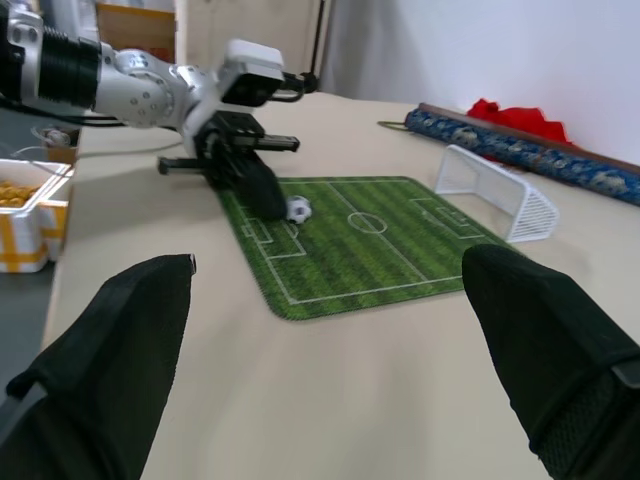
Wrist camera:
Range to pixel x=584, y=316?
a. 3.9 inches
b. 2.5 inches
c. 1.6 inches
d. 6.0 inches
b
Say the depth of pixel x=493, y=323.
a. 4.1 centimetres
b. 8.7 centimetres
b
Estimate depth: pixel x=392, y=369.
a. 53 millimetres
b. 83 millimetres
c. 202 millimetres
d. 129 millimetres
c
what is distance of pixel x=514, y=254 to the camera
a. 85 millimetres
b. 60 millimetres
a
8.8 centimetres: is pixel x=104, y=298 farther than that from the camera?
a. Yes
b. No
b
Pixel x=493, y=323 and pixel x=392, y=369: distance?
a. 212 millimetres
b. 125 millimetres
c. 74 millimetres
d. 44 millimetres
b
